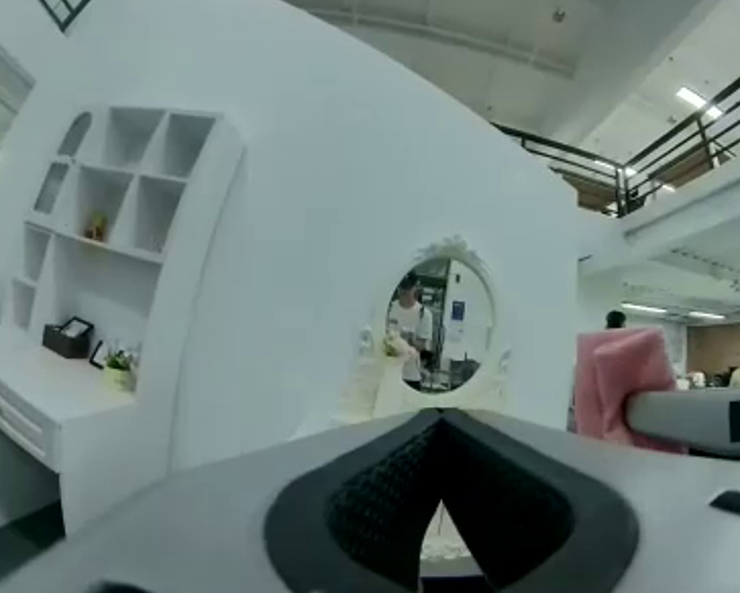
camera depth of pixel [673, 13] (meters) = 1.49
depth order pixel [539, 90] vs pixel [386, 398] - farther = pixel [539, 90]
depth separation pixel [435, 353] to pixel [702, 310] (meters) = 2.80
pixel [673, 249] distance from lens (meters) = 2.81
camera range to pixel [420, 129] (meters) = 1.35
3D dist pixel [673, 249] to pixel [539, 90] (meters) = 3.57
